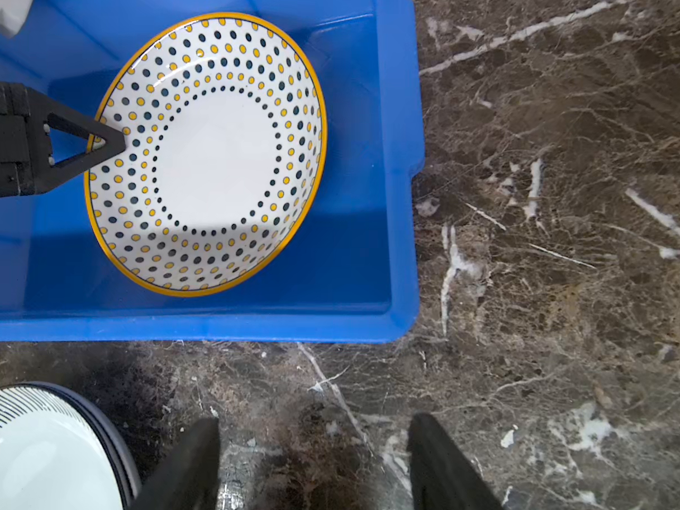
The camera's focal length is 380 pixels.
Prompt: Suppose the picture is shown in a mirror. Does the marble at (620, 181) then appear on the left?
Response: yes

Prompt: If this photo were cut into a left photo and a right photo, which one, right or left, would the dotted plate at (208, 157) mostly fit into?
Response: left

